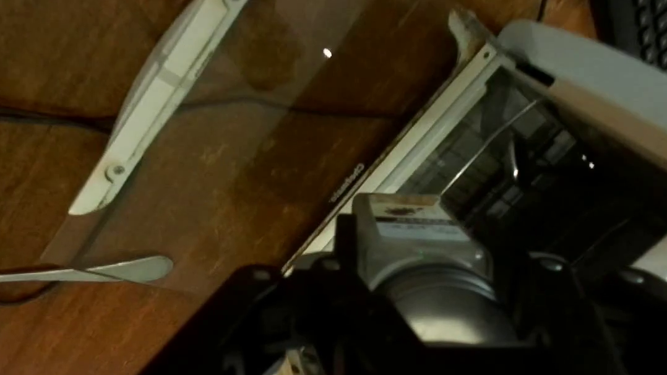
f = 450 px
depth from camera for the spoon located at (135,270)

35.5 cm

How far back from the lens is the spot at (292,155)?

34.2 cm

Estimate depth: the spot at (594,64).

24.8 cm

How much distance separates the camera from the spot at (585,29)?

36.0 cm

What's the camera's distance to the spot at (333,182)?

36.9 cm

